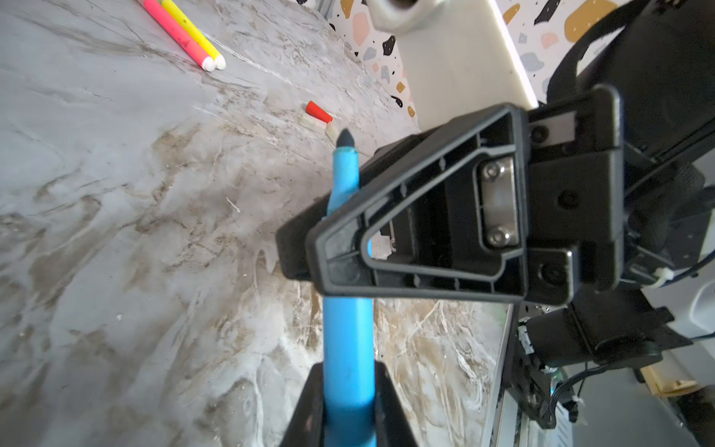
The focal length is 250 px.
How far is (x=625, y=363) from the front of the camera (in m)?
0.263

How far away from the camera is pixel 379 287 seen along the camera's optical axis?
70mm

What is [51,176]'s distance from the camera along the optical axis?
16.6 centimetres

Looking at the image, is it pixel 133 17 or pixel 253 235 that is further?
pixel 133 17

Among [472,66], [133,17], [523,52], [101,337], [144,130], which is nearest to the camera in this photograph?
[472,66]

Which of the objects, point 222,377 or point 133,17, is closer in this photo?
point 222,377

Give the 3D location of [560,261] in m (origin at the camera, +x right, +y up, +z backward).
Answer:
(0.071, -0.012, -0.089)

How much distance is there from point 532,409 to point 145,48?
1.856 ft

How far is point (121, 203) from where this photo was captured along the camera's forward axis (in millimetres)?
181

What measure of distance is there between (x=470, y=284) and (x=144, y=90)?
31.7 cm

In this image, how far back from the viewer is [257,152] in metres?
0.280

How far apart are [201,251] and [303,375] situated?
0.116 meters

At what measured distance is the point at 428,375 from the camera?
0.813 ft

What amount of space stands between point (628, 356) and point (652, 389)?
1.611 ft

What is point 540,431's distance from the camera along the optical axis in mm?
292

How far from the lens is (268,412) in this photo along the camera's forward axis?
161 millimetres

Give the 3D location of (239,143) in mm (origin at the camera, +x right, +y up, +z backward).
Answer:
(-126, 78, -272)
